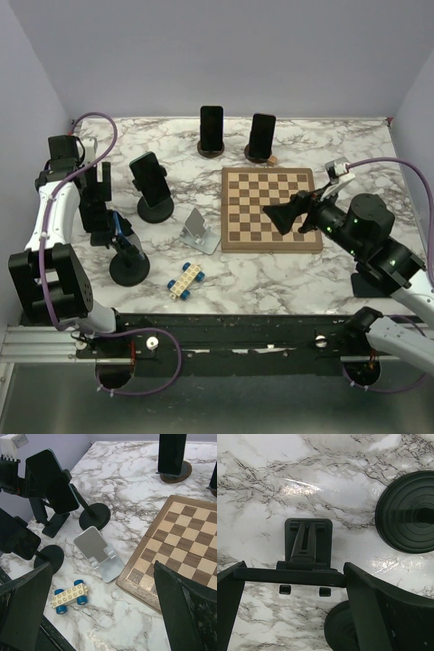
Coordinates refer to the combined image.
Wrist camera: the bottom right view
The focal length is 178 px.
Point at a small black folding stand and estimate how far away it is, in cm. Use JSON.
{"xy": [308, 542], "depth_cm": 20.3}
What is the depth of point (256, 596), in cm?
30.5
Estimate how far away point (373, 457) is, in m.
0.235
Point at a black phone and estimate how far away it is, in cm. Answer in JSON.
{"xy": [291, 576], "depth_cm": 10.2}
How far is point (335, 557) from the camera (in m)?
0.274
